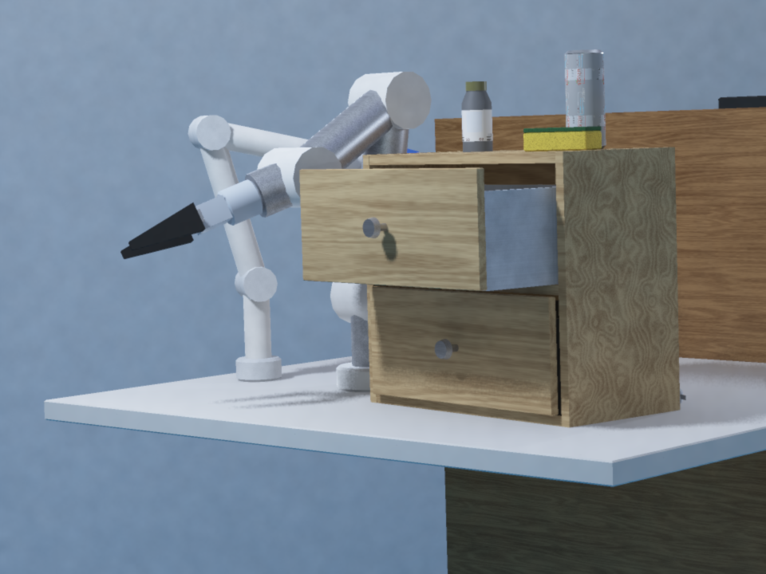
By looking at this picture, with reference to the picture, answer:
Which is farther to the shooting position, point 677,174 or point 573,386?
point 677,174

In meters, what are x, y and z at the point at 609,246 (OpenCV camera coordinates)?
(0.292, -0.052, 2.683)

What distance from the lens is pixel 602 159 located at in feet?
8.756

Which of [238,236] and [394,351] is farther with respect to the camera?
[238,236]

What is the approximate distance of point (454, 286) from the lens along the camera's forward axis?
8.552 feet

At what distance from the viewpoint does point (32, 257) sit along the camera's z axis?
523.8cm

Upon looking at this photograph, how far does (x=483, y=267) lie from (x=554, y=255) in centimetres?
12.5

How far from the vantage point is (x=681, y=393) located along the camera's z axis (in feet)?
9.258

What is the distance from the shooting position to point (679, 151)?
3370 mm

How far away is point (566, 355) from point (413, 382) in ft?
0.963

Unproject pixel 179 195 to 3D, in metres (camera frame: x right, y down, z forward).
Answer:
(-0.517, -0.233, 5.298)

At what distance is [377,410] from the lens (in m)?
2.873

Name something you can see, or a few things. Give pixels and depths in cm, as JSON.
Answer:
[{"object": "bottle", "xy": [476, 118], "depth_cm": 292.4}, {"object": "can", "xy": [585, 89], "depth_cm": 279.6}]

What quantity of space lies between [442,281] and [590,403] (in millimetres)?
252

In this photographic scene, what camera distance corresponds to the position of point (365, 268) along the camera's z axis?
8.991 ft

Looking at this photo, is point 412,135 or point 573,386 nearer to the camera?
point 573,386

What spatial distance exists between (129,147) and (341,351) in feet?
2.492

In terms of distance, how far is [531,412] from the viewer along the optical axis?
2686mm
